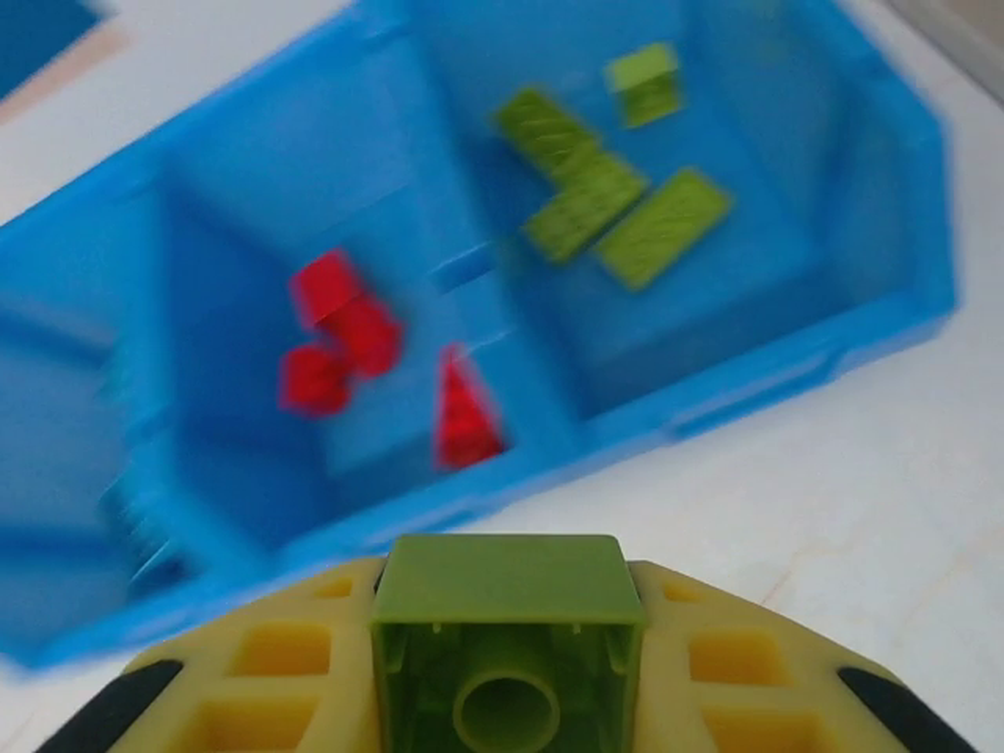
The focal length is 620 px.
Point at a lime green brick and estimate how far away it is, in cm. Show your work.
Pixel: (507, 628)
Edges: (374, 643), (639, 643)
Size in pixels = 639 - 374 = 265 px
Real size ≈ 3.0 cm
Distance from the camera = focal length * real size / size in pixels = 620 * 3.0 / 265 = 7.0 cm
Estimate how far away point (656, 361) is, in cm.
30.0
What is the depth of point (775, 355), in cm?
23.0
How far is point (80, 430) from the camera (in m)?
0.389
